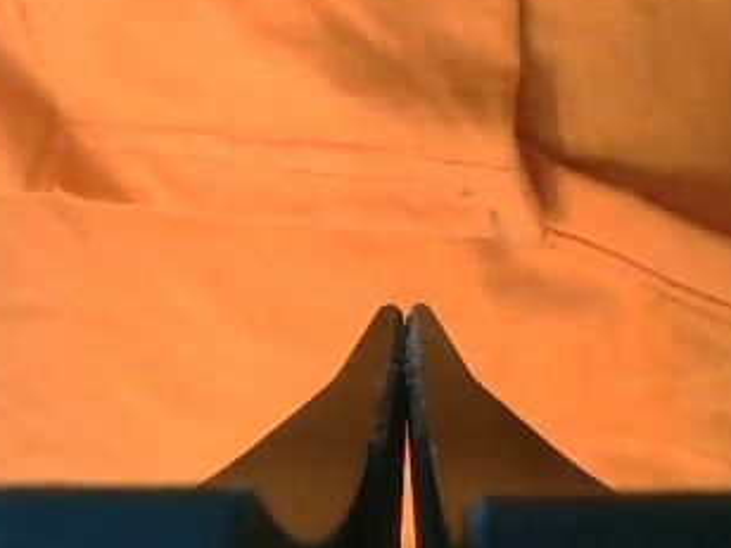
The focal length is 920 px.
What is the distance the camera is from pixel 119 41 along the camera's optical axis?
218 millimetres

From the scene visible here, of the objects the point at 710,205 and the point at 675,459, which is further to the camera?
the point at 675,459

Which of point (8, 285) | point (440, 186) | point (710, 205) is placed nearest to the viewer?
point (710, 205)

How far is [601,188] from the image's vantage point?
18.4cm

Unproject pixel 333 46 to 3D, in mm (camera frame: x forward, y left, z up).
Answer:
(194, 7, 49)

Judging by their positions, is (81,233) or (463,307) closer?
(463,307)

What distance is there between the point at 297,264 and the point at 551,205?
0.229ft

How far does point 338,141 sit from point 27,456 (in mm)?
187

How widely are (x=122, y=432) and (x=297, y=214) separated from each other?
0.115 metres

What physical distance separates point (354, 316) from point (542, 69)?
0.082m

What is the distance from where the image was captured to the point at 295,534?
4.3cm

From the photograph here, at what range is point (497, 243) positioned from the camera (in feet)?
0.667

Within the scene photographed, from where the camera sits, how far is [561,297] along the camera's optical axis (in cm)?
20.3

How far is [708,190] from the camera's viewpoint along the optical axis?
6.98 inches

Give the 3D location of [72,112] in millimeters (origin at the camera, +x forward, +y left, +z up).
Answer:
(235, 74, 41)

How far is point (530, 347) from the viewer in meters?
0.213

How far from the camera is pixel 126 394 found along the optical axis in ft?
0.936

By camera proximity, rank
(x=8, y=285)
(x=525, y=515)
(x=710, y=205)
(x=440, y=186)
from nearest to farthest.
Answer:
1. (x=525, y=515)
2. (x=710, y=205)
3. (x=440, y=186)
4. (x=8, y=285)

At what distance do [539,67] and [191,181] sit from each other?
0.094 metres

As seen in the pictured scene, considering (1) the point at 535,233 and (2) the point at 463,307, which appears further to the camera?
(2) the point at 463,307

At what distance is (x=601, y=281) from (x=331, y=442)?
11.9cm

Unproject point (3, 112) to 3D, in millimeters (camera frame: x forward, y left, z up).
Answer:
(236, 92, 41)

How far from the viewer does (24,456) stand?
326 mm
